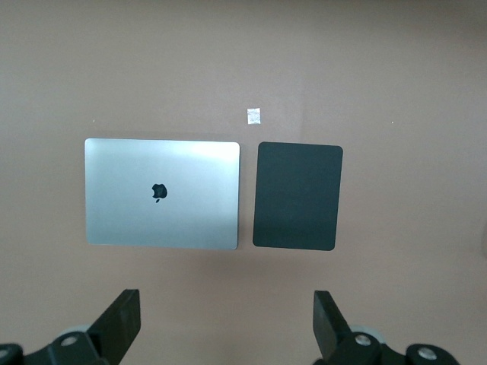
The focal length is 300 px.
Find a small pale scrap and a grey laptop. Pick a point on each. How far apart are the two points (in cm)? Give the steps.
Small pale scrap: at (253, 113), depth ≈ 56.8 cm
Grey laptop: at (157, 193), depth ≈ 57.9 cm
Gap in the image plane ≈ 24.2 cm
Depth gap = 57.9 − 56.8 = 1.1 cm
Straight-line distance = √(gap in the image plane² + depth gap²) = √(24.2² + 1.1²) = 24.2 cm
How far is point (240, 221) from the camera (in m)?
0.589
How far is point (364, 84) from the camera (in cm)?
55.6
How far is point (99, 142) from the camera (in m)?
0.574
